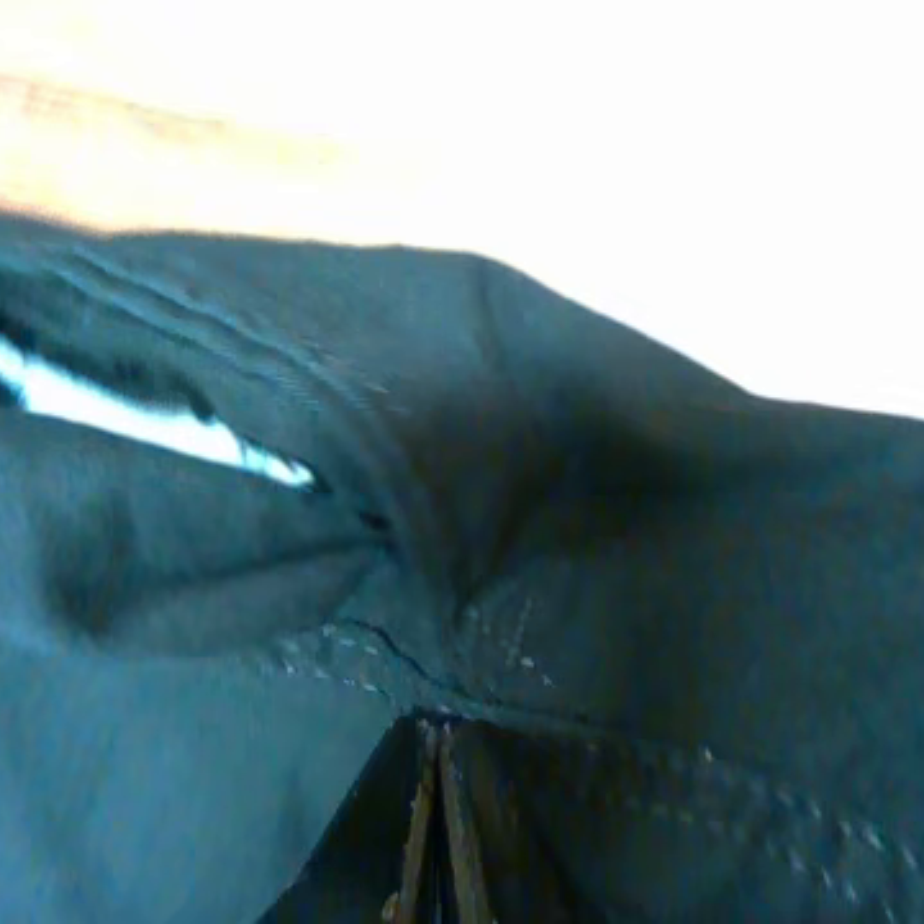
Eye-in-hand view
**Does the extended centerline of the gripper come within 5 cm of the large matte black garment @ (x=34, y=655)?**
no

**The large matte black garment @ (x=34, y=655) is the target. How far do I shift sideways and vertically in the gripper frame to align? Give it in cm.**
left: 7.4, down: 2.6

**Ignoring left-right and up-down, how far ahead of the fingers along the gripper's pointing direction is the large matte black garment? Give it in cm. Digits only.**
5.2

